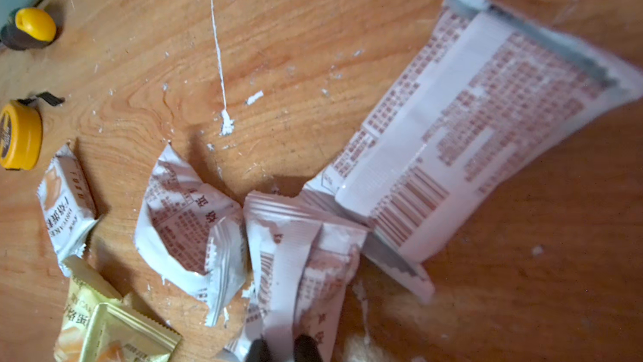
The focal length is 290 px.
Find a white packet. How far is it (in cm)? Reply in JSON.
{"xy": [188, 239], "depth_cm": 11.7}
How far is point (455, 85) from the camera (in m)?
0.080
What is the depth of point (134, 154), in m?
0.192
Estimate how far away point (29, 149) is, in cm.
27.6
